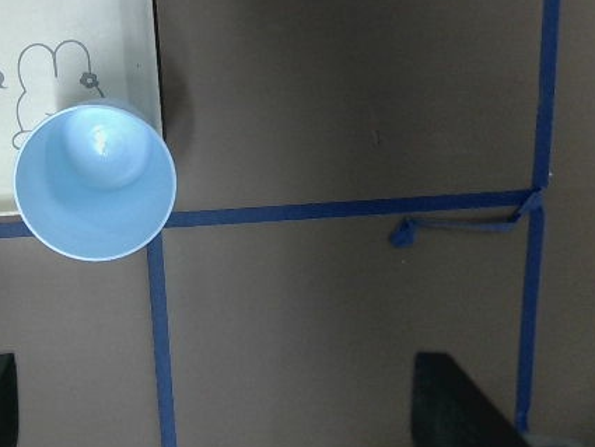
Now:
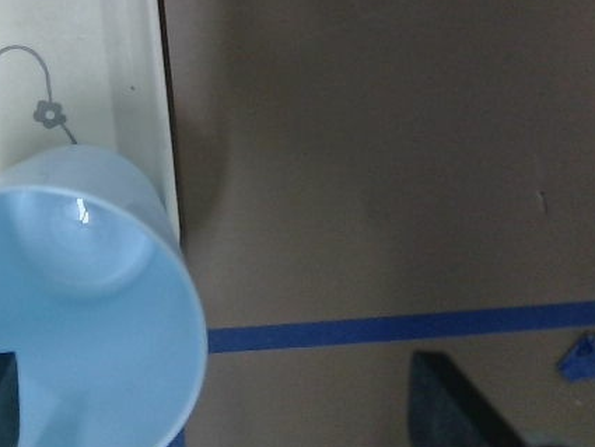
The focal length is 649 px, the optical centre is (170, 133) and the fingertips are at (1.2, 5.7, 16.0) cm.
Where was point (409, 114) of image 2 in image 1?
[300, 83]
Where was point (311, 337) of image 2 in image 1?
[241, 217]
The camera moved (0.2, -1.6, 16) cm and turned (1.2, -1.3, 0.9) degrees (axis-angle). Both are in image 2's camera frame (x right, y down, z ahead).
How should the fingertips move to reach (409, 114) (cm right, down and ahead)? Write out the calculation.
In image 1: (300, 83)
Lens distortion: small
Without the rotation = (300, 83) rotated by (-1.2, 1.3, -0.9) degrees = (314, 94)
Disparity in x = 314 - 409 = -95 px
Pixels from centre = 314 - 170 = 144 px
Depth = (focal length * move right - pixels from centre * move ahead) / disparity = (649 * 0.2 - 144 * 16) / (-95) = (129.8 - 2304) / (-95) = -2174.2 / (-95) = 22.9 cm
Right of the camera = (x - centre x) * depth / focal length = (409 - 170) * 22.9 / 649 = 8.4 cm
Down from the camera = (y - centre y) * depth / focal length = (114 - 133) * 22.9 / 649 = -0.7 cm
Offset = (right, down, depth) - fingertips = (8.4, -0.7, 22.9) - (1.2, 5.7, 16.0) = (7.2, -6.4, 6.9) cm
Between the fingers? no
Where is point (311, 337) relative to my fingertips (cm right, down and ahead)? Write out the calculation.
In image 1: (241, 217)
Lens distortion: small
Without the rotation = (241, 217) rotated by (-1.2, 1.3, -0.9) degrees = (258, 230)
Disparity in y = 230 - 337 = -107 px
Pixels from centre = 230 - 133 = 97 px
Depth = (focal length * move down - pixels from centre * move ahead) / disparity = (649 * (-1.6) - 97 * 16) / (-107) = (-1038.4 - 1552) / (-107) = -2590.4 / (-107) = 24.2 cm
Right of the camera = (x - centre x) * depth / focal length = (311 - 170) * 24.2 / 649 = 5.3 cm
Down from the camera = (y - centre y) * depth / focal length = (337 - 133) * 24.2 / 649 = 7.6 cm
Offset = (right, down, depth) - fingertips = (5.3, 7.6, 24.2) - (1.2, 5.7, 16.0) = (4.1, 1.9, 8.2) cm
Between the fingers? no
